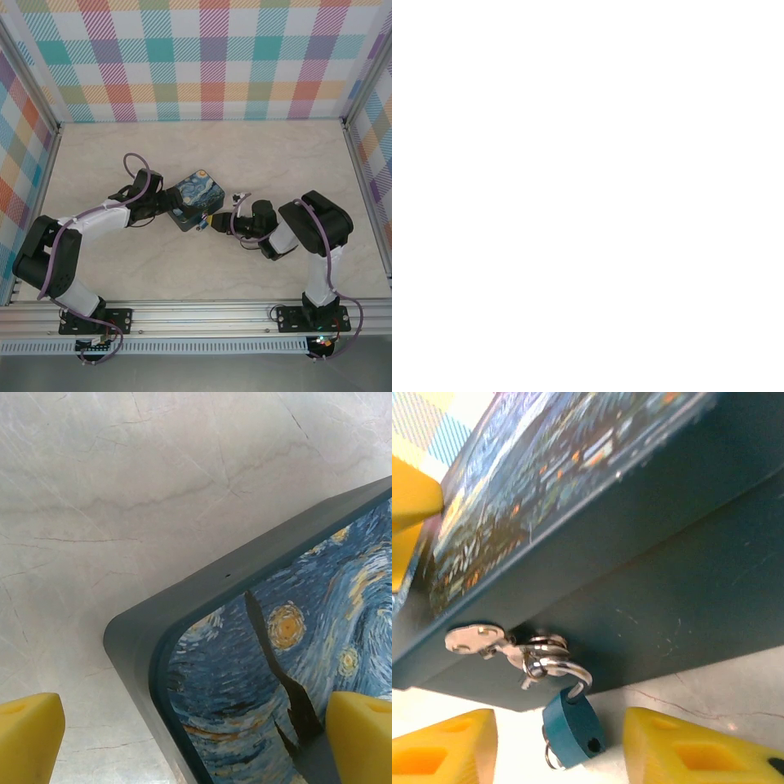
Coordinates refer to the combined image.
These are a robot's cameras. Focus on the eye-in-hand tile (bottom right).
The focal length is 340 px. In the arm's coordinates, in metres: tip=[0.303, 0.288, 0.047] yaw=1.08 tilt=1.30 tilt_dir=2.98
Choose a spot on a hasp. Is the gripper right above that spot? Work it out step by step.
Hasp: pixel (502, 642)
Where the gripper would land: (642, 748)
Error right in the image: about 0.002 m
Error up in the image: about 0.018 m
Image right, in the arm's axes = (cos(yaw), sin(yaw)) = (cos(1.08), sin(1.08)) = (0.471, 0.882)
Image up, in the arm's axes = (-sin(yaw), cos(yaw)) = (-0.882, 0.471)
Move = error right * image right + error up * image up = 0.002 * (0.471, 0.882) + 0.018 * (-0.882, 0.471) = (-0.015, 0.010) m
Goal = tip + move = (0.303, 0.288) + (-0.015, 0.010) = (0.288, 0.298) m
Length of the move = sqrt((-0.015)^2 + 0.010^2) = 0.018 m
Lined up (within 0.02 m)? 0.018 < 0.02, so yes
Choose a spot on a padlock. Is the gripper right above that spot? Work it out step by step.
Padlock: pixel (570, 727)
Where the gripper would land: (642, 748)
Error right in the image: about -0.012 m
Error up in the image: about 0.006 m
Image right, in the arm's axes = (cos(yaw), sin(yaw)) = (cos(1.08), sin(1.08)) = (0.471, 0.882)
Image up, in the arm's axes = (-sin(yaw), cos(yaw)) = (-0.882, 0.471)
Move = error right * image right + error up * image up = -0.012 * (0.471, 0.882) + 0.006 * (-0.882, 0.471) = (-0.011, -0.008) m
Goal = tip + move = (0.303, 0.288) + (-0.011, -0.008) = (0.292, 0.280) m
Length of the move = sqrt((-0.011)^2 + (-0.008)^2) = 0.014 m
Lined up (within 0.02 m)? 0.014 < 0.02, so yes
